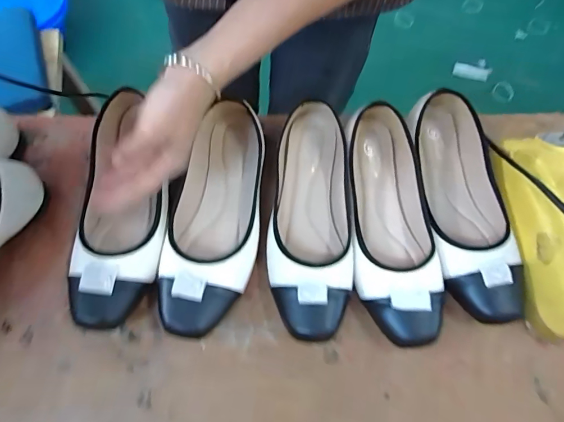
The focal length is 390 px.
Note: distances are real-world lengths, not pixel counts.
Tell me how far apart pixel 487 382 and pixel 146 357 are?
0.320 meters

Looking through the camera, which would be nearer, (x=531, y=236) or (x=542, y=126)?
(x=531, y=236)

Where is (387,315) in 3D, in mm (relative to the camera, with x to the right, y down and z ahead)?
(98, 96, 361)

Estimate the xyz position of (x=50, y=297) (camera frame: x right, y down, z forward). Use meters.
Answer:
(-0.231, 0.086, 0.390)

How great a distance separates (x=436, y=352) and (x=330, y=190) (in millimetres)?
189

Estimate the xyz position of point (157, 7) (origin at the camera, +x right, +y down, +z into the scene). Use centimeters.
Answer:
(-50.5, -82.5, 158.3)

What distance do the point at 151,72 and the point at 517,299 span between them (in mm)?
1518

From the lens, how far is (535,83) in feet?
4.992

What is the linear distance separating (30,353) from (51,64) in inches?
23.16

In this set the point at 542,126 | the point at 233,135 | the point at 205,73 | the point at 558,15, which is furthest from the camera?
the point at 558,15

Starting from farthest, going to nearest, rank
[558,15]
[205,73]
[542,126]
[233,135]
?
[558,15], [542,126], [233,135], [205,73]

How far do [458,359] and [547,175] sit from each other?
7.55 inches

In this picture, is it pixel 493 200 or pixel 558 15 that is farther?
pixel 558 15

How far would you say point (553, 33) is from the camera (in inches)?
60.96

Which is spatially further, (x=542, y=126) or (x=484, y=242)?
(x=542, y=126)

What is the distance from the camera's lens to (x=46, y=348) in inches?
14.57

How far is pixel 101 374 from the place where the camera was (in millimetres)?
366

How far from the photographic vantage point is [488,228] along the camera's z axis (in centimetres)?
39.3

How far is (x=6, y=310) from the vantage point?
1.252ft

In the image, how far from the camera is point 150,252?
374 mm

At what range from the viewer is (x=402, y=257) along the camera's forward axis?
399 millimetres

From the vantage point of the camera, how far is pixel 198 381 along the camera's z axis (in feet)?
1.204

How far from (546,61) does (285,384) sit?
173.7 centimetres
